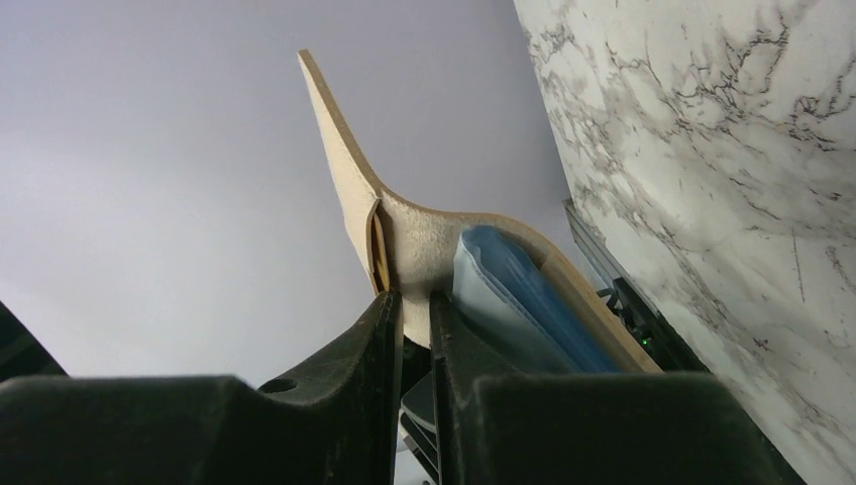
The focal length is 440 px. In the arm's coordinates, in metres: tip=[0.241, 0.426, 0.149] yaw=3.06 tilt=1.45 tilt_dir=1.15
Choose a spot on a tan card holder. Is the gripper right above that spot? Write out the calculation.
Tan card holder: pixel (402, 234)
Going straight down, the gripper lands at: (845, 169)
Offset right in the picture ≈ -0.026 m
Offset up in the picture ≈ 0.003 m
Picture right, in the arm's axes = (cos(yaw), sin(yaw)) = (cos(3.06), sin(3.06)) = (-0.997, 0.082)
Picture up, in the arm's axes = (-sin(yaw), cos(yaw)) = (-0.082, -0.997)
Move = offset right * picture right + offset up * picture up = -0.026 * (-0.997, 0.082) + 0.003 * (-0.082, -0.997) = (0.026, -0.005) m
Goal = tip + move = (0.241, 0.426) + (0.026, -0.005) = (0.267, 0.421) m
Distance to move = sqrt(0.026^2 + (-0.005)^2) = 0.026 m
Lined up (within 0.02 m)? 0.026 >= 0.02, so no
